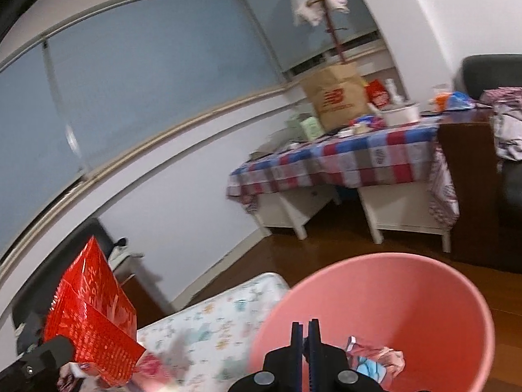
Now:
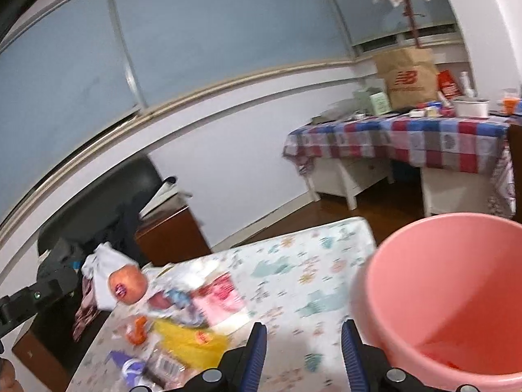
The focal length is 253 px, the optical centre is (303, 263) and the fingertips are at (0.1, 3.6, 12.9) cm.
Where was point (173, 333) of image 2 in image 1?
out of view
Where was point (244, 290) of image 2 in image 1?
[176, 359]
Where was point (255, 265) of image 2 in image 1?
[184, 333]
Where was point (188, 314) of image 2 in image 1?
[127, 390]
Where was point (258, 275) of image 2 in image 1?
[187, 343]
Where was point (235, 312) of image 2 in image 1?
[166, 383]
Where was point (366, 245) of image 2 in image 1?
[272, 304]
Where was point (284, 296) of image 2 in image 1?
[205, 363]
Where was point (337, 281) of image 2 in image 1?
[245, 346]
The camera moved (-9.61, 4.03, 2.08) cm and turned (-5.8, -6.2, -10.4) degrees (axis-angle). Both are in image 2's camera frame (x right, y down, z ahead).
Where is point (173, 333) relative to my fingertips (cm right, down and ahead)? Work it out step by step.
In image 1: out of view, so can't triangulate
Depth ≈ 22.6 cm
Right of the camera ≈ -13.2 cm
Down from the camera ≈ 7.1 cm
Offset = (right, down, depth) − fingertips = (-13.2, 7.1, 22.6) − (0.1, 3.6, 12.9) = (-13.3, 3.5, 9.7) cm
Between the fingers? no
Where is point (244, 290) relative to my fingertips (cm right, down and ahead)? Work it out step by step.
In image 1: (176, 359)
Lens distortion: too large to triangulate
Depth ≈ 34.8 cm
Right of the camera ≈ -8.4 cm
Down from the camera ≈ 3.8 cm
Offset = (right, down, depth) − fingertips = (-8.4, 3.8, 34.8) − (0.1, 3.6, 12.9) = (-8.5, 0.2, 21.9) cm
Between the fingers? no
